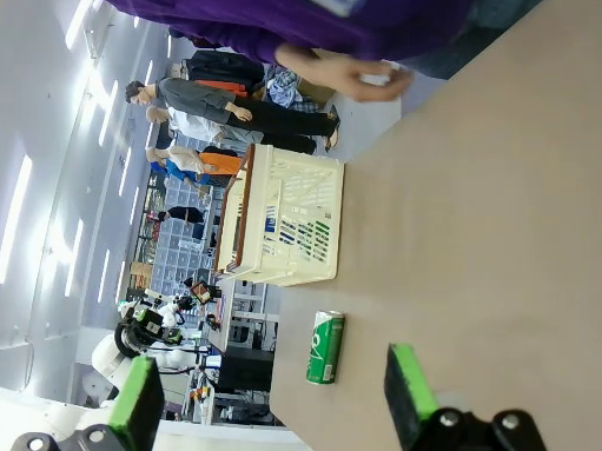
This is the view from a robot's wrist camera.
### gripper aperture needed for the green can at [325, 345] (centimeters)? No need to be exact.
I'd put it at 5 cm.

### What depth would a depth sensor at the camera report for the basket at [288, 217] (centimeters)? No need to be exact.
It's roughly 83 cm from the lens.

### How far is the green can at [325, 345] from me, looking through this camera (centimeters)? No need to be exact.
The green can at [325, 345] sits about 74 cm away.

